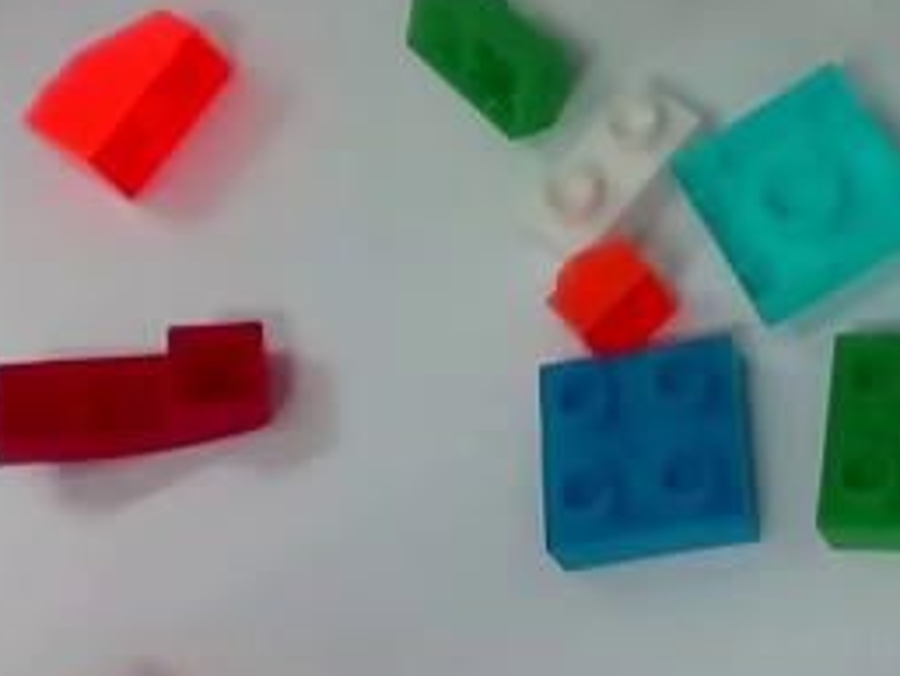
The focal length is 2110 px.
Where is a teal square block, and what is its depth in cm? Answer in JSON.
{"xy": [803, 190], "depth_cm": 33.3}
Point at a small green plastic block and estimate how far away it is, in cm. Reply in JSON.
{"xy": [887, 380], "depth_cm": 31.4}
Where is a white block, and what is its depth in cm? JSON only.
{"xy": [639, 134], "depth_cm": 34.6}
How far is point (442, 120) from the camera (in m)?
0.372
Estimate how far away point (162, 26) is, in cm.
38.0
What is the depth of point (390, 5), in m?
0.388
